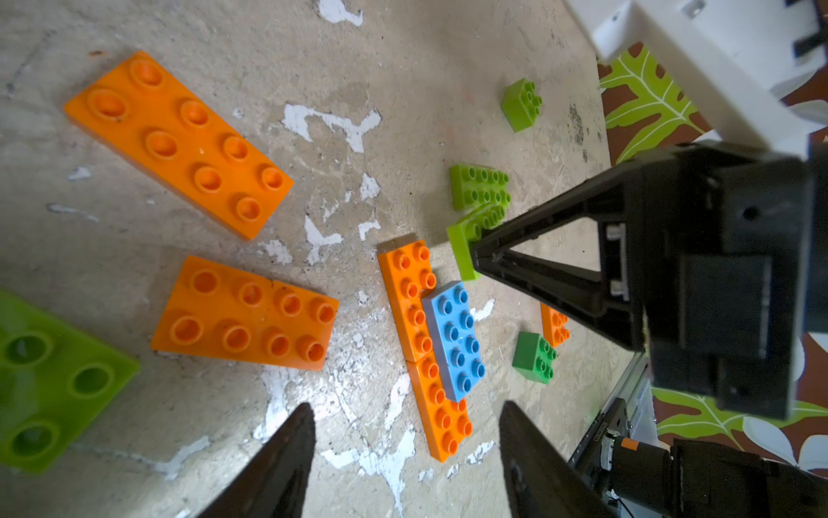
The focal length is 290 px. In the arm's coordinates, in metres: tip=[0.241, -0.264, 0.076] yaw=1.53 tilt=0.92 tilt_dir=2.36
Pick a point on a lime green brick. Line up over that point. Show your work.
Lime green brick: at (522, 105)
Spot straight below the gripper: (322, 380)
Error right in the picture ~ 0.173 m
Error up in the picture ~ 0.206 m
Picture right, in the arm's axes = (cos(yaw), sin(yaw)) = (cos(1.53), sin(1.53)) = (0.041, 0.999)
Picture up, in the arm's axes = (-sin(yaw), cos(yaw)) = (-0.999, 0.041)
Move = error right * picture right + error up * picture up = 0.173 * (0.041, 0.999) + 0.206 * (-0.999, 0.041) = (-0.199, 0.181) m
Target = tip + move = (0.241, -0.264) + (-0.199, 0.181) = (0.042, -0.083) m
Length of the move = sqrt((-0.199)**2 + 0.181**2) = 0.269 m
Lined up before moving (within 0.02 m)? 0.269 >= 0.02, so no
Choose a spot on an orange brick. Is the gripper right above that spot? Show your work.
Orange brick: at (139, 110)
Spot straight below the gripper: (322, 380)
Error right in the picture ~ -0.077 m
Error up in the picture ~ 0.096 m
Picture right, in the arm's axes = (cos(yaw), sin(yaw)) = (cos(1.53), sin(1.53)) = (0.041, 0.999)
Picture up, in the arm's axes = (-sin(yaw), cos(yaw)) = (-0.999, 0.041)
Move = error right * picture right + error up * picture up = -0.077 * (0.041, 0.999) + 0.096 * (-0.999, 0.041) = (-0.099, -0.073) m
Target = tip + move = (0.241, -0.264) + (-0.099, -0.073) = (0.142, -0.337) m
Length of the move = sqrt((-0.099)**2 + (-0.073)**2) = 0.123 m
Lined up (within 0.02 m)? 0.123 >= 0.02, so no
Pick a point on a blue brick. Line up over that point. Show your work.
Blue brick: at (450, 319)
Spot straight below the gripper: (322, 380)
Error right in the picture ~ 0.074 m
Error up in the picture ~ 0.027 m
Picture right, in the arm's axes = (cos(yaw), sin(yaw)) = (cos(1.53), sin(1.53)) = (0.041, 0.999)
Picture up, in the arm's axes = (-sin(yaw), cos(yaw)) = (-0.999, 0.041)
Move = error right * picture right + error up * picture up = 0.074 * (0.041, 0.999) + 0.027 * (-0.999, 0.041) = (-0.024, 0.075) m
Target = tip + move = (0.241, -0.264) + (-0.024, 0.075) = (0.217, -0.189) m
Length of the move = sqrt((-0.024)**2 + 0.075**2) = 0.079 m
Lined up before moving (within 0.02 m)? 0.079 >= 0.02, so no
